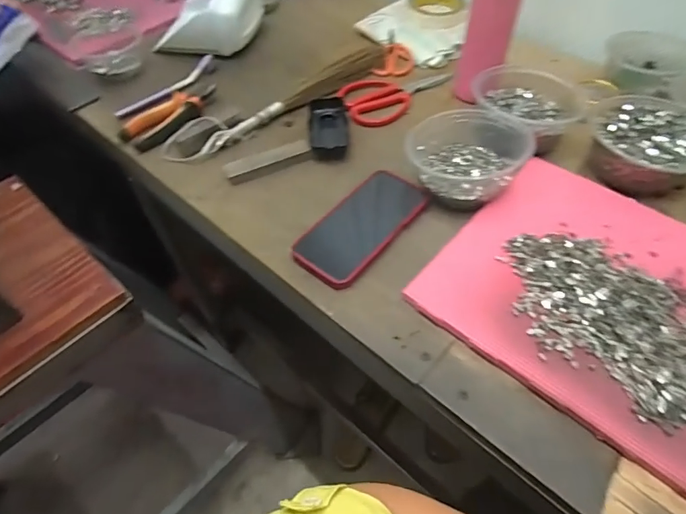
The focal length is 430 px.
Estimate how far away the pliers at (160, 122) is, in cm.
62.0
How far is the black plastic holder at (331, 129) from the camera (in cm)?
59.2
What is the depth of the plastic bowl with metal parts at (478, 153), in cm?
51.7
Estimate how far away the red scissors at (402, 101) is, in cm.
64.2
